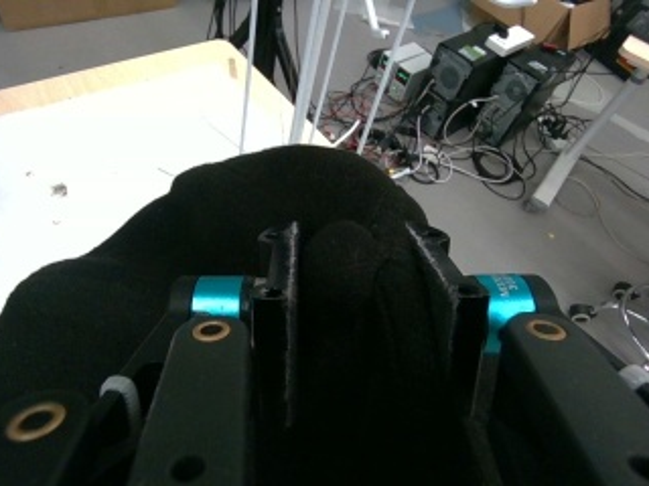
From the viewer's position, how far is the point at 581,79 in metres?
2.460

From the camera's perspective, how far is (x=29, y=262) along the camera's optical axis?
50.1 centimetres

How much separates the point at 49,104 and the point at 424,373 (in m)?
0.761

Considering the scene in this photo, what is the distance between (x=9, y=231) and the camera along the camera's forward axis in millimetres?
517

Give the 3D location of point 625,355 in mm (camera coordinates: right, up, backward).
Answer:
(945, -354, -1423)

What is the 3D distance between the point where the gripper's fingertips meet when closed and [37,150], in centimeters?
64.8

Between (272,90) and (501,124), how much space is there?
4.415 ft

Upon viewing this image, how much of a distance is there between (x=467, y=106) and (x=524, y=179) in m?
0.380

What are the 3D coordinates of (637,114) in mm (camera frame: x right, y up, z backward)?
(1193, 492, -1727)

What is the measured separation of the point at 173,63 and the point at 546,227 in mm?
1464

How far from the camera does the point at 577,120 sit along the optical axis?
2058mm

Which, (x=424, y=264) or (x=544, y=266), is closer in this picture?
(x=424, y=264)

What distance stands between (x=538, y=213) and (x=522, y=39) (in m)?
0.664

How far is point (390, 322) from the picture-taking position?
93mm

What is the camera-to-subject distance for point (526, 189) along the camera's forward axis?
1804 millimetres

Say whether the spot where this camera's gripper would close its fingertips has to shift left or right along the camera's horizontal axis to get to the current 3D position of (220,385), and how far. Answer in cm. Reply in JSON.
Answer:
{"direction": "left", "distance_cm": 1.7}

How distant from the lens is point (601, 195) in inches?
73.85

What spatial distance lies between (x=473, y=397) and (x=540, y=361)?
2.2 centimetres

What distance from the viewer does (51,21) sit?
5.796ft

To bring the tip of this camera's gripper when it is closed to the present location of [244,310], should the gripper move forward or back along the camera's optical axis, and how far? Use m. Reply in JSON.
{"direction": "back", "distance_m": 0.034}

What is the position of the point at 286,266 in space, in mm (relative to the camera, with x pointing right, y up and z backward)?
(-8, -5, -88)

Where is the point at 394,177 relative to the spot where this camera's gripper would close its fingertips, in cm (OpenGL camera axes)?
(25.7, 25.4, -155.6)

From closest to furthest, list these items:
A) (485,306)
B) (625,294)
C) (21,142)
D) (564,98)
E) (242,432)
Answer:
1. (242,432)
2. (485,306)
3. (21,142)
4. (625,294)
5. (564,98)

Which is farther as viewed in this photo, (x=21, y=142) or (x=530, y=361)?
(x=21, y=142)

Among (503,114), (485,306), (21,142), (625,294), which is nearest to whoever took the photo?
(485,306)

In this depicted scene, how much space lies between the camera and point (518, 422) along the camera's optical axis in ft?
0.223

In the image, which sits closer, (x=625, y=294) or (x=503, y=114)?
(x=625, y=294)
